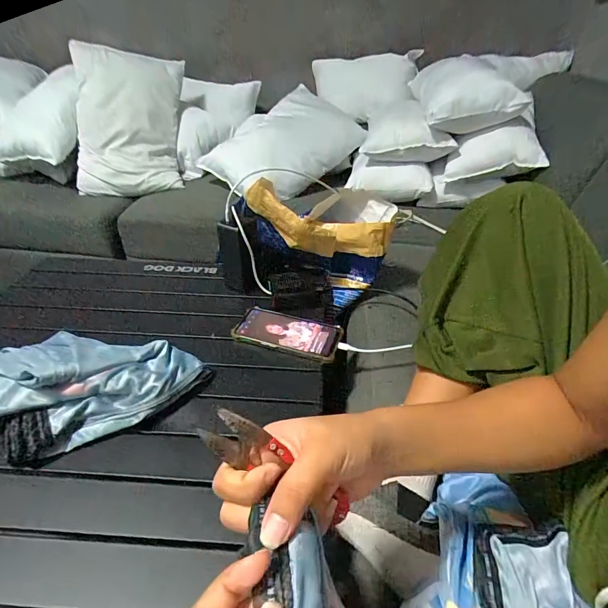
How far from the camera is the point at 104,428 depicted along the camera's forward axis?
44.3cm

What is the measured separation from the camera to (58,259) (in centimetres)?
115.9

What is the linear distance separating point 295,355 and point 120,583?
32.8cm

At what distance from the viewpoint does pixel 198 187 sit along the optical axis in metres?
1.335

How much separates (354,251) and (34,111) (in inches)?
46.03

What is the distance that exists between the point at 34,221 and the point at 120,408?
92.7 centimetres

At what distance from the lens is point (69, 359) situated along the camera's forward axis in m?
0.453

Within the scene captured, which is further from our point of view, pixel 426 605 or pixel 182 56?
pixel 182 56

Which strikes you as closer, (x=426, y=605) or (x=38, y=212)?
(x=426, y=605)

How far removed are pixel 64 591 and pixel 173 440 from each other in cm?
15.9

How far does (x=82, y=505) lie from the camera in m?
0.383

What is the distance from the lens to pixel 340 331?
1.958 feet

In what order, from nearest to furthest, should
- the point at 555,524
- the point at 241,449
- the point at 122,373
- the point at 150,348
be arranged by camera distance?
the point at 241,449 < the point at 555,524 < the point at 122,373 < the point at 150,348

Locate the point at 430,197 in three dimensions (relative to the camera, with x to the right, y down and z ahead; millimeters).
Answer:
(393, -331, 1159)

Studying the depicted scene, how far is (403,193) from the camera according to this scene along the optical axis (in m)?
1.143

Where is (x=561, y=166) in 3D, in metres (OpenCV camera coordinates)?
(0.665, -0.354, 0.958)

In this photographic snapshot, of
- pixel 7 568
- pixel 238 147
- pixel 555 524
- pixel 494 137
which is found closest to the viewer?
pixel 7 568

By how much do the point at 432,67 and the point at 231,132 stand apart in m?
0.696

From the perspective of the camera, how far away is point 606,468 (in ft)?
1.161

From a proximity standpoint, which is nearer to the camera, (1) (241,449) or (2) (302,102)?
(1) (241,449)

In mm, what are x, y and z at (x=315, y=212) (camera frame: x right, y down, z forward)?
(23, -185, 751)

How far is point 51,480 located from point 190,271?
44.6 cm

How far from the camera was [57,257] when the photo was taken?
3.794ft
